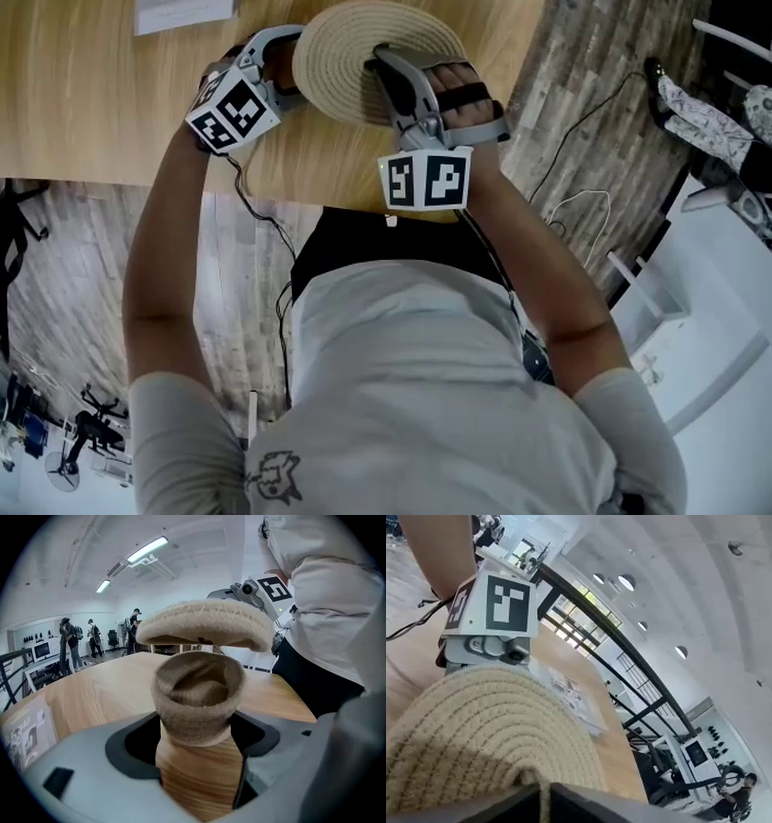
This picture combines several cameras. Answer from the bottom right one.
Input: camera to the woven lid located at column 469, row 743 distance pls
I need it in centimeters. Leave out the unit.
Output: 7.8
Input: What's the distance from my viewpoint to point column 508, row 646 (centimeters)? Leave out the unit.
Output: 17.5
Input: How much distance separates the camera from point column 673, row 803 (centimeters)? Leave out the unit.
Output: 112.6
Input: Is point column 483, row 623 farther from the camera than point column 418, row 669?
Output: Nope.
Input: Point column 621, row 730 — depth (centimeters)? Leave out the unit.
Output: 64.1
